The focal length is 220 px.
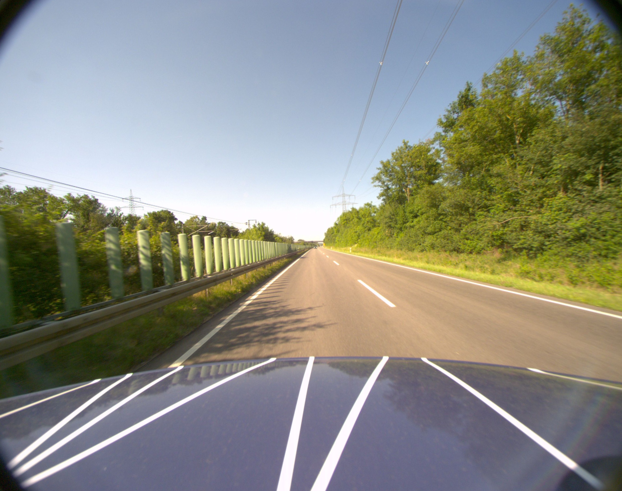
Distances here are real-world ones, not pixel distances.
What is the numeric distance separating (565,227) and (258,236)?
22.4 meters

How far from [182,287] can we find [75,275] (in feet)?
6.99

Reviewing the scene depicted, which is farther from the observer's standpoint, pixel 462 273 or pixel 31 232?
pixel 462 273

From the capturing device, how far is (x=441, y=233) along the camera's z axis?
17.5 m

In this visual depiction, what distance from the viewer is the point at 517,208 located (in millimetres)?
11707

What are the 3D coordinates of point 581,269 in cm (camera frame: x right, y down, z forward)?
(933, 73, 758)

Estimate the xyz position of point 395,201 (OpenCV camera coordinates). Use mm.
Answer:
(10977, -6064, 28754)

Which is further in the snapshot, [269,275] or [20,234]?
[269,275]

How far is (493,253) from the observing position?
41.2ft

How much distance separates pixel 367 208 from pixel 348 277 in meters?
38.3

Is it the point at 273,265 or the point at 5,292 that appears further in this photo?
the point at 273,265

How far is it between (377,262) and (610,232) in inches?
492

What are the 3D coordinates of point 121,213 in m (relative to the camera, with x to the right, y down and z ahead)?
(-37.22, -6.79, 42.71)

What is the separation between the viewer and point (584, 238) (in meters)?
7.72

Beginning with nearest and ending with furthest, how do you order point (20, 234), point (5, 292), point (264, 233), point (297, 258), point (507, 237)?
point (5, 292) → point (20, 234) → point (507, 237) → point (264, 233) → point (297, 258)

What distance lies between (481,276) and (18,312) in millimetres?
14946

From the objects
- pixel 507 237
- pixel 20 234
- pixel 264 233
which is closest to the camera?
pixel 20 234

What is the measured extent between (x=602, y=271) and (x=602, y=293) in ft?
3.91

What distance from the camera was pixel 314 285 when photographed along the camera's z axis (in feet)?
30.0

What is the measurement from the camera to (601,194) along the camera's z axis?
25.7ft

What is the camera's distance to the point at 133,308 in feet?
13.4

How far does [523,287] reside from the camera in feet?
22.9

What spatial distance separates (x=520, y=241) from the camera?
9990mm
